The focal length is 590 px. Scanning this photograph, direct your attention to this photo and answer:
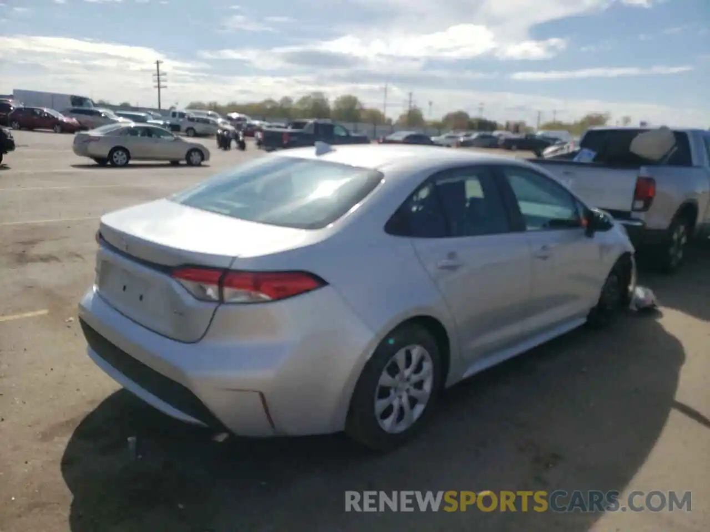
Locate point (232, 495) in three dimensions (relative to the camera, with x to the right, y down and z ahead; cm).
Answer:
(-61, 115, 296)

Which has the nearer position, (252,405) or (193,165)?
(252,405)

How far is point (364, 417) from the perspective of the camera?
3102 millimetres

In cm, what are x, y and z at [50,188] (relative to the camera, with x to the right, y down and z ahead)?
(-681, -174, 1320)

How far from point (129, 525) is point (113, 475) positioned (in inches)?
17.1

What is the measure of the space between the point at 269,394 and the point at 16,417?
1837 mm

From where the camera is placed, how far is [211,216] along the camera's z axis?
3.34 meters

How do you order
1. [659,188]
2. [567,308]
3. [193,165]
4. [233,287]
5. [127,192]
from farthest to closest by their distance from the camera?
1. [193,165]
2. [127,192]
3. [659,188]
4. [567,308]
5. [233,287]

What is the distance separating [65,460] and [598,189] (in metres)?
6.22

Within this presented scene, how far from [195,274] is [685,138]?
734 cm

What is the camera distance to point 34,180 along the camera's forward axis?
47.4 feet

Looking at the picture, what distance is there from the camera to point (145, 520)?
2.72 m

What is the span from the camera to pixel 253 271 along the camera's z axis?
2699mm

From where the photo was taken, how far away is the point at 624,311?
6023 millimetres

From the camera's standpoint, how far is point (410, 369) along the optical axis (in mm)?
3328

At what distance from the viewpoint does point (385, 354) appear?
3100 mm

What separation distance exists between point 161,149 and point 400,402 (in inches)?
761

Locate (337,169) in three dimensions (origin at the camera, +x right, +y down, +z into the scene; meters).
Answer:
(-0.11, -0.59, 3.63)

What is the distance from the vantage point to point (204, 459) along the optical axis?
10.6ft

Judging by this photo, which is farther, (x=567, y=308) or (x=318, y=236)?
(x=567, y=308)

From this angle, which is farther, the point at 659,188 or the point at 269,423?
the point at 659,188

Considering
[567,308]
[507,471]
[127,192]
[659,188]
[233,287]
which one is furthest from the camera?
[127,192]

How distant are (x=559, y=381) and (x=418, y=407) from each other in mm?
1528
